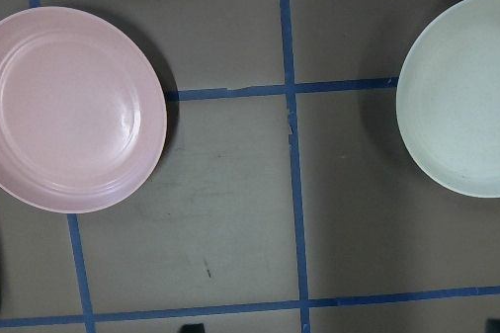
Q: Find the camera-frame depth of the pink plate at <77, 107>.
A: around 46.3cm
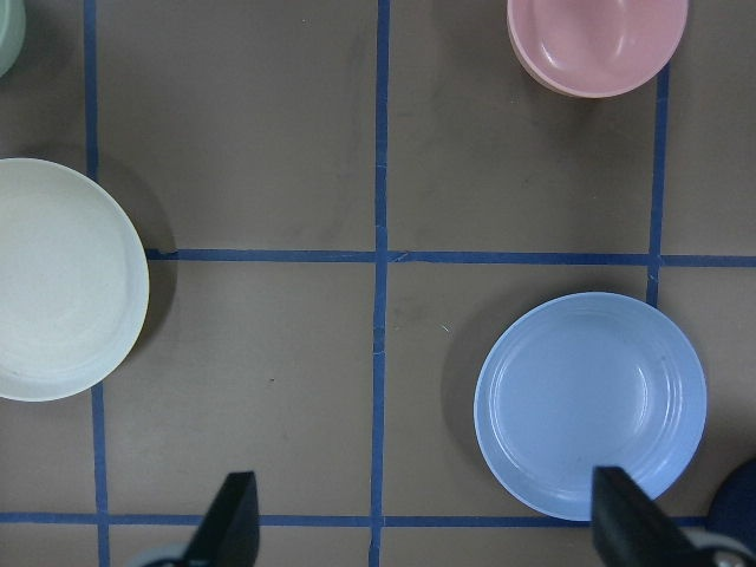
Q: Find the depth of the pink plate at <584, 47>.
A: around 45.5cm
